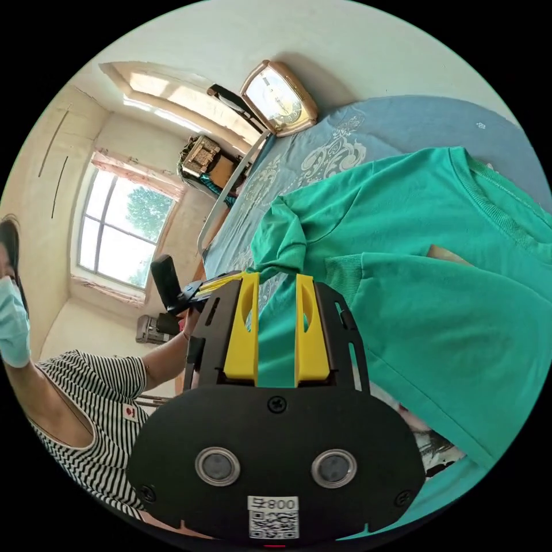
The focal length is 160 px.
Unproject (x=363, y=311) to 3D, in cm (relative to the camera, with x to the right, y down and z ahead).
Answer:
(13.9, 5.0, 24.2)

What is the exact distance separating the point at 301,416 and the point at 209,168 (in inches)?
122.60

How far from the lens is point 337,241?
326 mm

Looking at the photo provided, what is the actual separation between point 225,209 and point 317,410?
397.0 cm

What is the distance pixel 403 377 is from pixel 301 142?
0.950 m

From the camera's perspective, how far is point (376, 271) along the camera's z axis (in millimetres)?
239

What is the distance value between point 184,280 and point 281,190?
4331mm

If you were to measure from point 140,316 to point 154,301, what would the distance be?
84.7 cm

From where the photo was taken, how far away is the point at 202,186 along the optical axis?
2501 millimetres

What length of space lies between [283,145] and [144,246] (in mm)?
4191

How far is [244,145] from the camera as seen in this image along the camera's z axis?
72.95 inches

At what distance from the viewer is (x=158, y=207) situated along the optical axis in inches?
114.66

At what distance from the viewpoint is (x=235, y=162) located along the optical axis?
7.903 ft

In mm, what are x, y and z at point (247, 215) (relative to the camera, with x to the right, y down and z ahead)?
(-165, -343, 810)

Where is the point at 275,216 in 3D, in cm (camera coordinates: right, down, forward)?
(-0.9, -20.4, 49.2)

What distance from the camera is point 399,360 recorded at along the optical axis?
0.574 feet

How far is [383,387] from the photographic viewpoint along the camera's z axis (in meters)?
0.176

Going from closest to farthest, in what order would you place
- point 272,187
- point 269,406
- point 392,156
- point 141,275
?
point 269,406
point 392,156
point 272,187
point 141,275

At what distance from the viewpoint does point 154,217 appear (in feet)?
9.828

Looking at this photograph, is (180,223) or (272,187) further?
(180,223)

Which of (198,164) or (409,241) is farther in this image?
(198,164)

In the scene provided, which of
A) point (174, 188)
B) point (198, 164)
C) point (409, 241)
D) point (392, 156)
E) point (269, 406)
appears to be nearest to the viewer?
point (269, 406)

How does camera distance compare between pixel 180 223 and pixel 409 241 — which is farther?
pixel 180 223
